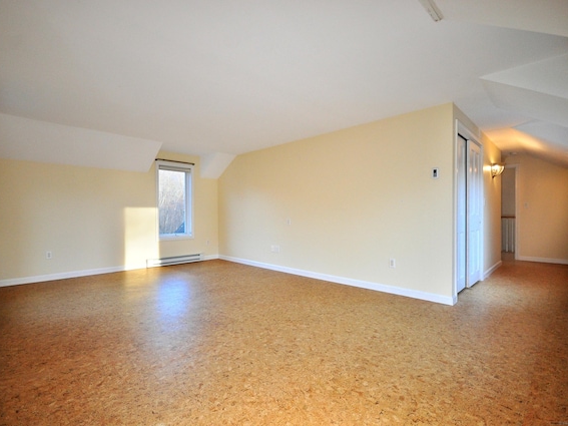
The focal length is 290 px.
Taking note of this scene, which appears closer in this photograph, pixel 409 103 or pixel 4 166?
pixel 409 103

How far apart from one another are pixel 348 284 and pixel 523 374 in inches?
98.9

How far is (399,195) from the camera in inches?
156

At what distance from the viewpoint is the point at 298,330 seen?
2.78 meters

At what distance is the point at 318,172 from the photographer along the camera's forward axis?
4921mm

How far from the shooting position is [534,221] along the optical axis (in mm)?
6502

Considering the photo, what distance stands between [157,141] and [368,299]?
4.34m

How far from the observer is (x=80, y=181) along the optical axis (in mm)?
5069

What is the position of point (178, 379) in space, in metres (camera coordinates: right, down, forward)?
(-0.71, 1.12, 1.95)

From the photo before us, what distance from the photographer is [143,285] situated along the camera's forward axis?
4483 mm

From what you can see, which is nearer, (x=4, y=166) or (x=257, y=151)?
(x=4, y=166)

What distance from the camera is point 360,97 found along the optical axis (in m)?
3.30

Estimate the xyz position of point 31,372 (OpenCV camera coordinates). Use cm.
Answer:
(-179, 113, 202)

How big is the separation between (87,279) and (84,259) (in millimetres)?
465

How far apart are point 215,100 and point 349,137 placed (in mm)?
2102

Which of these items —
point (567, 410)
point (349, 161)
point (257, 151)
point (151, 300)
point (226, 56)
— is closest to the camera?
point (567, 410)

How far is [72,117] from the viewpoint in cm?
386

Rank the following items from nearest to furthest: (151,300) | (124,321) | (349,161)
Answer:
1. (124,321)
2. (151,300)
3. (349,161)

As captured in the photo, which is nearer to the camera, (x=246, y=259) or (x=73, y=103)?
(x=73, y=103)

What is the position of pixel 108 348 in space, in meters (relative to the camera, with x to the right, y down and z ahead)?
(-1.46, 1.13, 2.39)

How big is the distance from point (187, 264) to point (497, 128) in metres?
6.10

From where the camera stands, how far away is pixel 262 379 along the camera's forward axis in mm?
1958

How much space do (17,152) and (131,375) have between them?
4.34 metres
